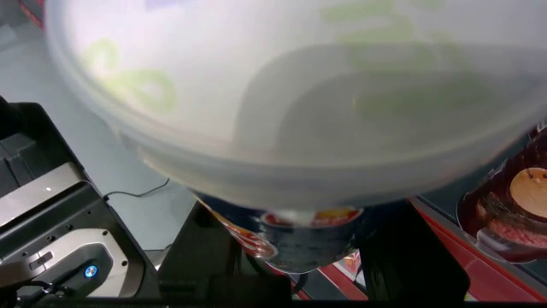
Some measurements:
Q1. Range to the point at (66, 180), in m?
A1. 0.473 meters

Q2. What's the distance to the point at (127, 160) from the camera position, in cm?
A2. 138.8 centimeters

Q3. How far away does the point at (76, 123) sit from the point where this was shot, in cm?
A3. 150.5 centimeters

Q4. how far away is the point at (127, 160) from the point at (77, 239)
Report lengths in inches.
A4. 40.0 inches

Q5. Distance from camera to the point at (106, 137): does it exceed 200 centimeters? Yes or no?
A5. no

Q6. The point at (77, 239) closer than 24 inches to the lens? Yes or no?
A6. yes

